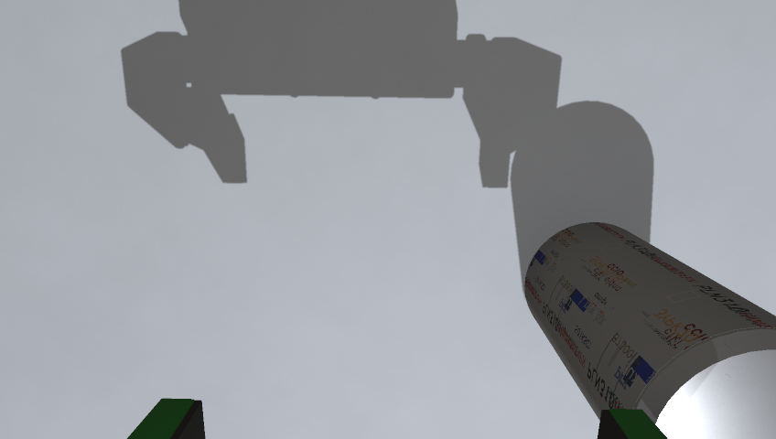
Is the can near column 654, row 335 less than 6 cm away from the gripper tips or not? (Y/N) N
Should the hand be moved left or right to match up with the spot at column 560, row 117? Pretty sure it's right.
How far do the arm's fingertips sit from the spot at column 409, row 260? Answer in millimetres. 124 mm.
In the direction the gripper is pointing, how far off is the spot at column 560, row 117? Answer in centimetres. Still 12.4 cm.
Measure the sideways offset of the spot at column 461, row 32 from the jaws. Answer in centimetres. I'd say 2.9 cm to the right.
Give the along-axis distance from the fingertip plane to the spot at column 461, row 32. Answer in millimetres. That'd be 124 mm.
